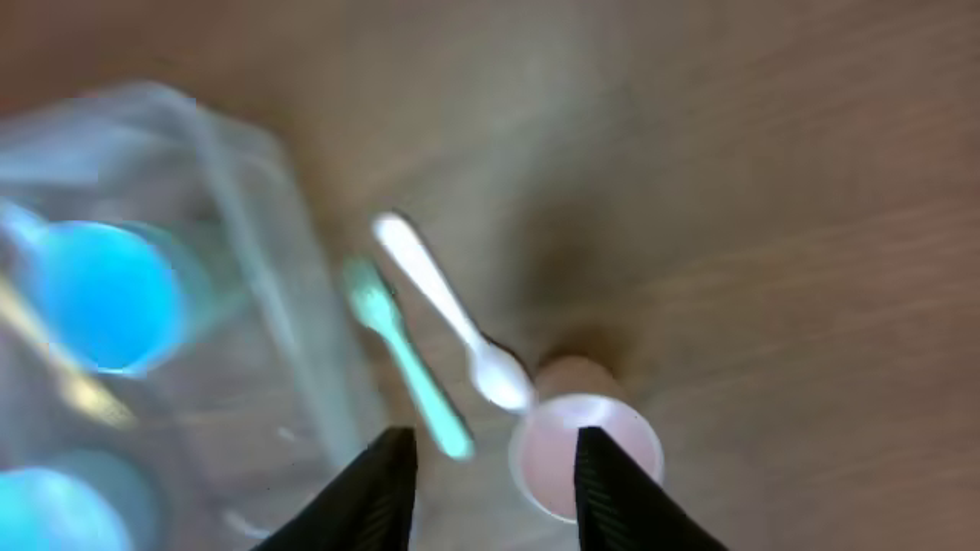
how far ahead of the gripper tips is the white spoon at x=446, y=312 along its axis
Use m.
0.224

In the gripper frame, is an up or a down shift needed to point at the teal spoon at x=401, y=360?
down

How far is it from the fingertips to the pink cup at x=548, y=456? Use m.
0.188

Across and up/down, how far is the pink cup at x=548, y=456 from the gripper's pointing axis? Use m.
0.033 to the right / 0.130 down

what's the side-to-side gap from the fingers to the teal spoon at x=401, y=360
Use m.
0.059 to the left

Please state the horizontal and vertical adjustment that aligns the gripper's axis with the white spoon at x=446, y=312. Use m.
0.028 to the left / 0.093 down

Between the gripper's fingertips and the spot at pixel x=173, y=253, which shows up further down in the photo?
the gripper's fingertips

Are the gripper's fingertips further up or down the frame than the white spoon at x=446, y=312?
down

